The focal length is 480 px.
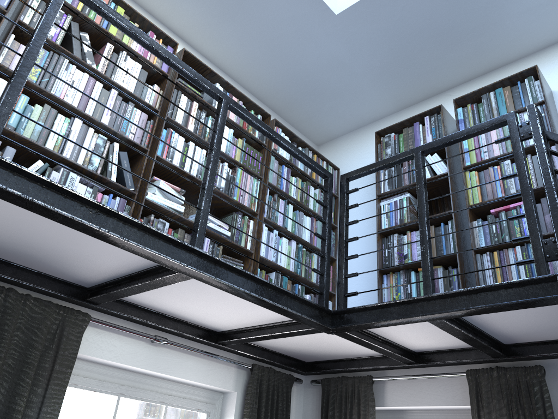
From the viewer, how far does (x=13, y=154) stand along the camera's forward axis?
85.5 inches

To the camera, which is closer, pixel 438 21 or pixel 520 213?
pixel 520 213

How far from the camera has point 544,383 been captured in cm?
246

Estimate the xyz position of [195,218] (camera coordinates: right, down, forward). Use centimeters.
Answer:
(-35, 12, 203)

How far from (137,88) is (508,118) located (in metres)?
2.01

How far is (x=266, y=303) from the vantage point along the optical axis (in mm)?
2156

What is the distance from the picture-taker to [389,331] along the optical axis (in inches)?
104

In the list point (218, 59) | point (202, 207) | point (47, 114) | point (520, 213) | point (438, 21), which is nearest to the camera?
point (202, 207)

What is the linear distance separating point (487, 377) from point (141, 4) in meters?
3.23

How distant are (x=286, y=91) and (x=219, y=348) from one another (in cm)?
212

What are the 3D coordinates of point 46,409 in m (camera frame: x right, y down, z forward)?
(-1.01, 0.96, 2.11)

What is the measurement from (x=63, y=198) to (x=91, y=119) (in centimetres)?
104

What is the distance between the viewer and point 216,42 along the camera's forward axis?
3640mm

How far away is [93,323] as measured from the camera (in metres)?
2.50

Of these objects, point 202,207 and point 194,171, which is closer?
point 202,207

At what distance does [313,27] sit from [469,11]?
3.43 ft

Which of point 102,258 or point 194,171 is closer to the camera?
point 102,258

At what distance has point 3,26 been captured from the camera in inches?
102

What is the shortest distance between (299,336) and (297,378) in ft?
2.11

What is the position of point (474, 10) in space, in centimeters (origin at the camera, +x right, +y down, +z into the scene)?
(130, -119, 320)

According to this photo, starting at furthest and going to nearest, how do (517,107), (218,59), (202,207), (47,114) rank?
(218,59), (517,107), (47,114), (202,207)

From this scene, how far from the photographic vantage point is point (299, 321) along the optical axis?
7.72 feet

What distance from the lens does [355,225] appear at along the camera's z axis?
3.89m
